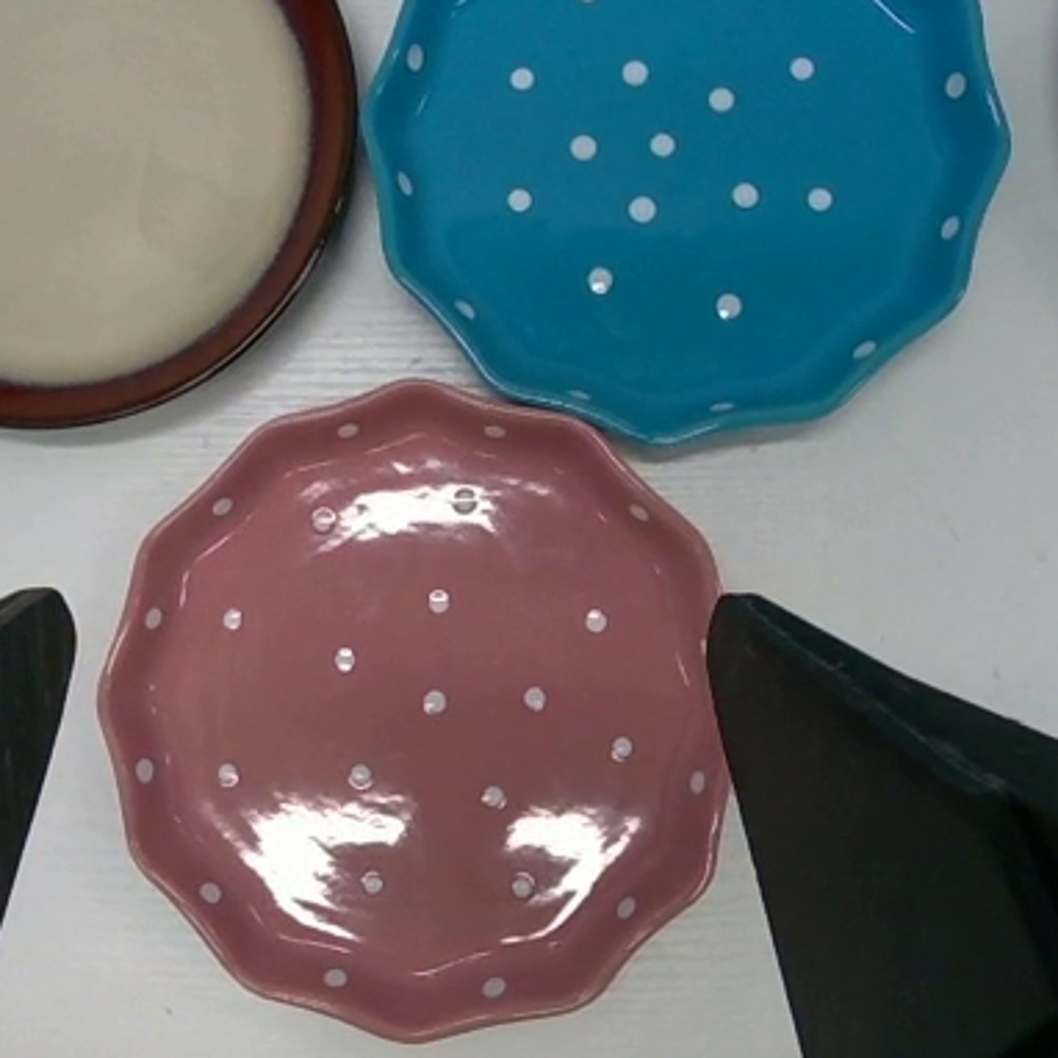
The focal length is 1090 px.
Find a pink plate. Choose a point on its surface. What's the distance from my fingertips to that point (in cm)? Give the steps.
Where the fingertips would meet: at (389, 612), depth ≈ 14.9 cm
Pink plate: at (414, 707), depth ≈ 34.6 cm
Forward = object depth - fingertip depth = 34.6 - 14.9 = 19.7 cm
Right of the fingertips ≈ 0.1 cm
Down from the fingertips ≈ 5.3 cm
Distance = √(forward² + right² + down²) = √(19.7² + 0.1² + 5.3²) = 20.4 cm
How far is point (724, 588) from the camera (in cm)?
32.8
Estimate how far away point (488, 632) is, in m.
0.347
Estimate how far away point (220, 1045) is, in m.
0.347
